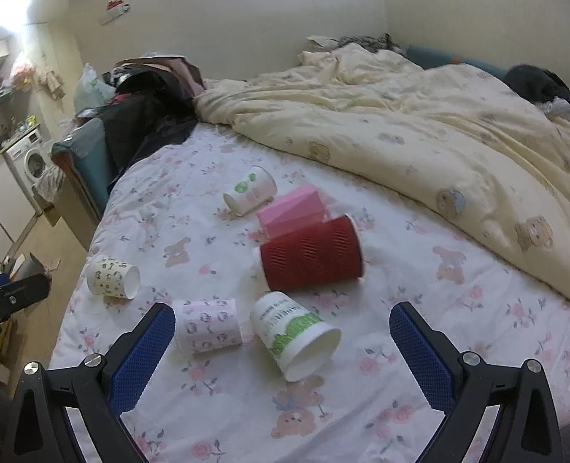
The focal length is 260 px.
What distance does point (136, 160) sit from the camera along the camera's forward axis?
2.259ft

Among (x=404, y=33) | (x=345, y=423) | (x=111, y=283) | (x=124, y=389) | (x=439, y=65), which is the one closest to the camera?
(x=124, y=389)

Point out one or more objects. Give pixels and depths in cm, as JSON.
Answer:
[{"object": "cream duvet", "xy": [441, 136], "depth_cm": 46.5}, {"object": "floral bedsheet", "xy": [378, 414], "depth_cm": 19.7}, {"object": "pink-patterned cup", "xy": [207, 328], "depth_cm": 25.2}, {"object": "red ribbed cup", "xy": [312, 254], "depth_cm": 29.9}, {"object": "cream patterned cup", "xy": [112, 277], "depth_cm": 31.4}, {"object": "pink box", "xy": [293, 210], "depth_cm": 39.3}]

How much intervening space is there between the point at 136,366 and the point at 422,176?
0.428 meters

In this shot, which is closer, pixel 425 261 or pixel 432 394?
pixel 432 394

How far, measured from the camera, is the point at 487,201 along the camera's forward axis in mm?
311

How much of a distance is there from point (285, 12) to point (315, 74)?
603mm

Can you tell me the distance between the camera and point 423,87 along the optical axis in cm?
67.3

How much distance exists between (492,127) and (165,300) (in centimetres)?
74.2

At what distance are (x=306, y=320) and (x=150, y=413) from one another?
0.707 ft

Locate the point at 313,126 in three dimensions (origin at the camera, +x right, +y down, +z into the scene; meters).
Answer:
(0.064, -0.234, 0.543)

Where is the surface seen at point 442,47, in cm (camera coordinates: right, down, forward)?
(84.7, -98.2, 92.8)

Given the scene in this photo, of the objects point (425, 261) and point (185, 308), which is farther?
point (425, 261)

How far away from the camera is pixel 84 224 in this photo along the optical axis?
0.792 m

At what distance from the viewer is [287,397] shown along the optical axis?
0.228 m

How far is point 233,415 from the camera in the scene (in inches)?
8.50

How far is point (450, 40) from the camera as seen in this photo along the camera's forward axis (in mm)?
856

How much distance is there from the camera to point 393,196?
0.430 meters
